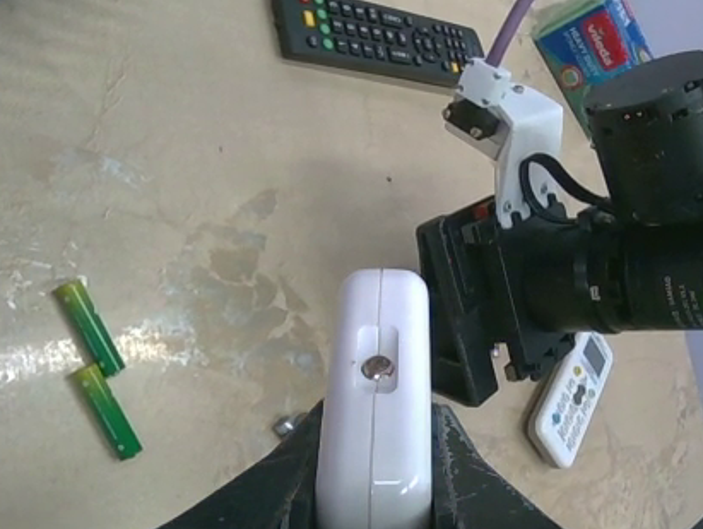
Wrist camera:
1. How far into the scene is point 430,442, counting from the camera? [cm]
10.3 cm.
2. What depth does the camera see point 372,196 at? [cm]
43.7 cm.
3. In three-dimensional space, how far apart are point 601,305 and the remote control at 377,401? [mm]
228 mm.
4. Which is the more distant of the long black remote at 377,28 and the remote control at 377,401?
The long black remote.
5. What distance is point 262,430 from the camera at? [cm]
34.2 cm.
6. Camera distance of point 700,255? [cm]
26.8 cm.
